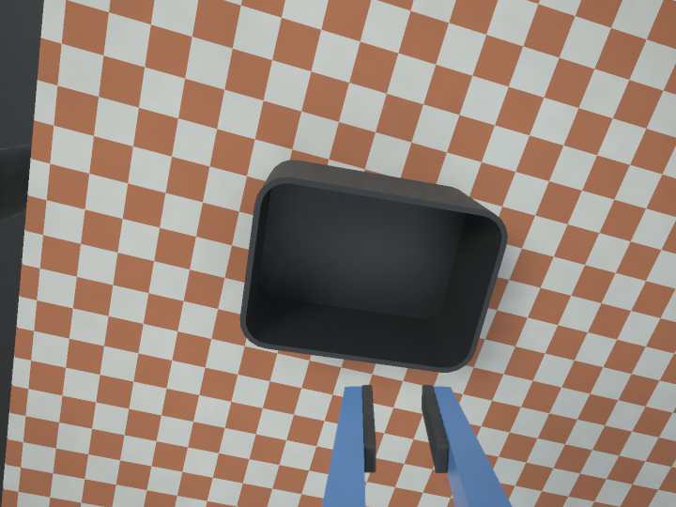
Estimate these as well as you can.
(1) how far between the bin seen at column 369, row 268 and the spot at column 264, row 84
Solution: 12.5 centimeters.
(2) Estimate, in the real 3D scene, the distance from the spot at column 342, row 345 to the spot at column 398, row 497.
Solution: 17.4 centimeters.
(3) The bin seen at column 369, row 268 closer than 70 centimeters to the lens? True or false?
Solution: True.
